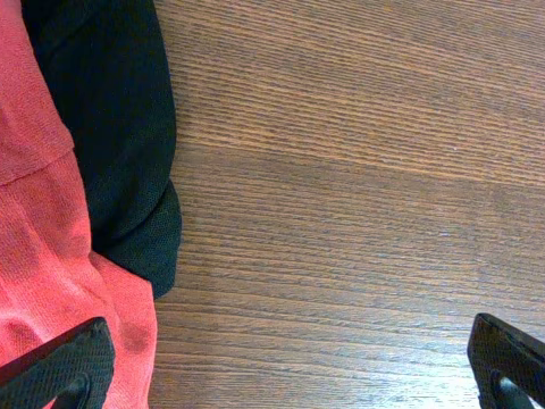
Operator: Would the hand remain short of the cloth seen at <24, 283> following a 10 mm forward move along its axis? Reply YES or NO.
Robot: YES.
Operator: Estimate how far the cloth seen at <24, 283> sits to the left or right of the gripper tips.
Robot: 85 mm to the left.
